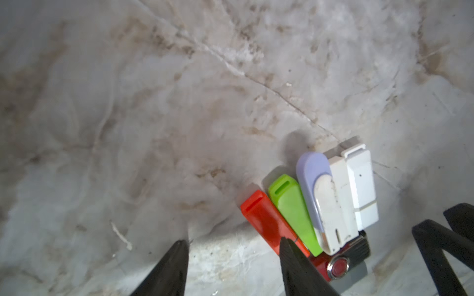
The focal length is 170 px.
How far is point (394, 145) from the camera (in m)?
0.108
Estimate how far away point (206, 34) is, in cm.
7.2
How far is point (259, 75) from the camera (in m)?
0.081
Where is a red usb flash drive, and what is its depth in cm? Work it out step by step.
Pixel: (259, 210)
Endpoints: (263, 238), (285, 220)
Size in pixels = √((285 - 263)² + (238 - 220)²) = 28 px
Actual size ≈ 1.5 cm
Distance from the camera = focal length · actual size / size in pixels = 170 · 1.5 / 28 = 9.1 cm
